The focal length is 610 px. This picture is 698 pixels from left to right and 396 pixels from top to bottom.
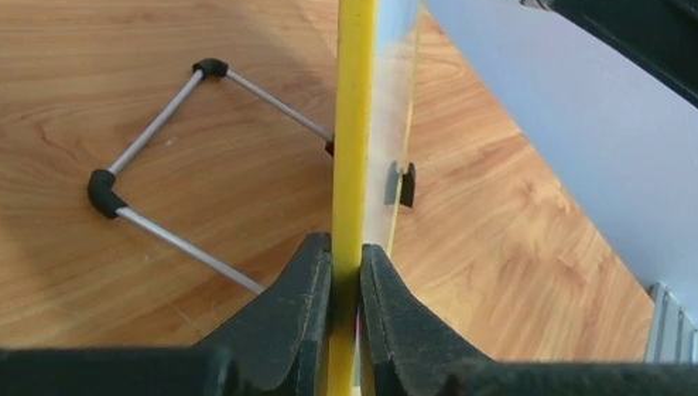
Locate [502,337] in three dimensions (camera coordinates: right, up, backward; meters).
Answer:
(0.112, -0.102, -0.451)

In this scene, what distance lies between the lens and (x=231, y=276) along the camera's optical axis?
0.307m

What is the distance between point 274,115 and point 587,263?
1.326ft

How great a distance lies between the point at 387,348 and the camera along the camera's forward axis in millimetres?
82

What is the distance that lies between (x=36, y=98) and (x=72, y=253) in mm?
85

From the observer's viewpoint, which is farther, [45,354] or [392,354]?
[392,354]

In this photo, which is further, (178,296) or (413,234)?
(413,234)

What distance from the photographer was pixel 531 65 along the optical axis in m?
0.796

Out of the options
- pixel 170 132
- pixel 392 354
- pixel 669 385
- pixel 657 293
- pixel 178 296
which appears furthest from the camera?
pixel 657 293

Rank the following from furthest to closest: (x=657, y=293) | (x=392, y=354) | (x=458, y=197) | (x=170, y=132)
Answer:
(x=657, y=293), (x=458, y=197), (x=170, y=132), (x=392, y=354)

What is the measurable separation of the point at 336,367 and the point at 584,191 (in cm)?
74.7

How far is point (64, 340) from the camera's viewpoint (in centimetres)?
23.5

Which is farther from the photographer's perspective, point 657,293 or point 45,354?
point 657,293

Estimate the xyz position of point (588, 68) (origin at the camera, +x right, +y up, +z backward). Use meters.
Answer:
(0.302, 0.163, -0.763)

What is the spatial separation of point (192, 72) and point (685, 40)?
0.276m

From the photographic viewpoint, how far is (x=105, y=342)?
245 mm

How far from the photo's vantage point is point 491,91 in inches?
32.67

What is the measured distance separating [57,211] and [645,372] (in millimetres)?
271

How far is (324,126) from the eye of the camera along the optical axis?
0.449 m

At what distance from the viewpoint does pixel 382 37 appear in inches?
4.45

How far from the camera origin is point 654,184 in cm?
76.0

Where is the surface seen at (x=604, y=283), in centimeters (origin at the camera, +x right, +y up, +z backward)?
(27.2, -9.1, -65.2)

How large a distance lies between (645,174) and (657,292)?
14.9 cm
